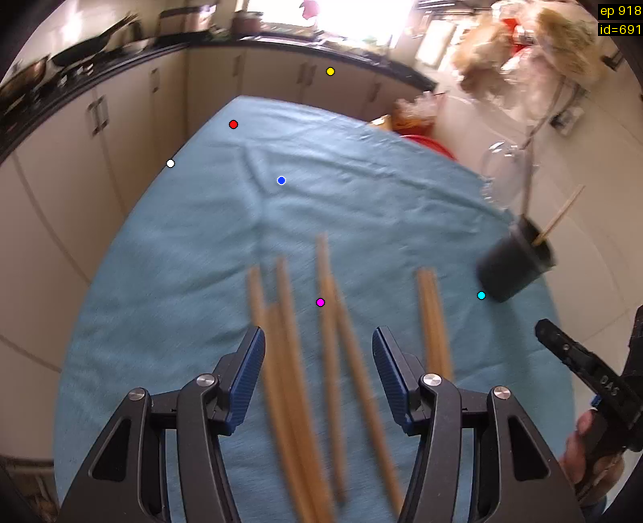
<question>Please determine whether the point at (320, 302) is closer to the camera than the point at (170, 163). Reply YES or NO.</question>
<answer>YES</answer>
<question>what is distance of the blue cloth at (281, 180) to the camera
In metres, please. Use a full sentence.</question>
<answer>Seen from the camera, the blue cloth at (281, 180) lies at a depth of 0.283 metres.</answer>
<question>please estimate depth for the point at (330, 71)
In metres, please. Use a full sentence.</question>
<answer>Along the camera's viewing axis, the point at (330, 71) is 1.022 metres out.</answer>
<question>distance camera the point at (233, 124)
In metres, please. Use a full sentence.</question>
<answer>The distance from the camera to the point at (233, 124) is 0.341 metres.</answer>
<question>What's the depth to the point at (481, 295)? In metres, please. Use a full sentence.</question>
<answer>Relative to the camera, the point at (481, 295) sits at a depth of 0.271 metres.</answer>
